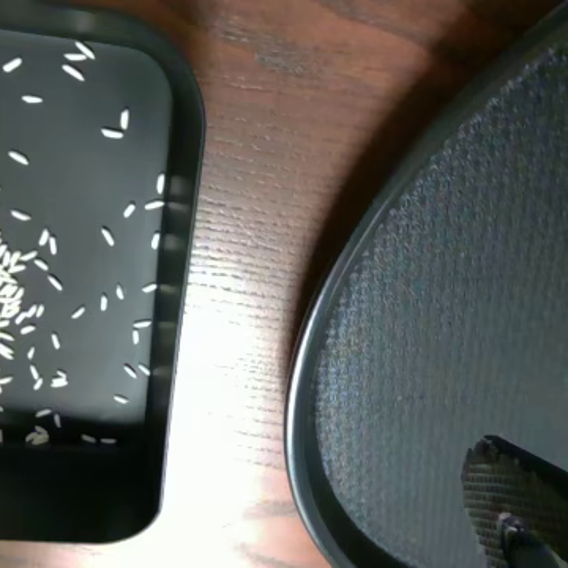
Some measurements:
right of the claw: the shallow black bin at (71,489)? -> No
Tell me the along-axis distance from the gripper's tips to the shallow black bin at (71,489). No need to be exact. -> 0.08 m
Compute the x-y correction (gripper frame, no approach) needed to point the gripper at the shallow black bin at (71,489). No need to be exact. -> Left 0.06 m; down 0.10 m
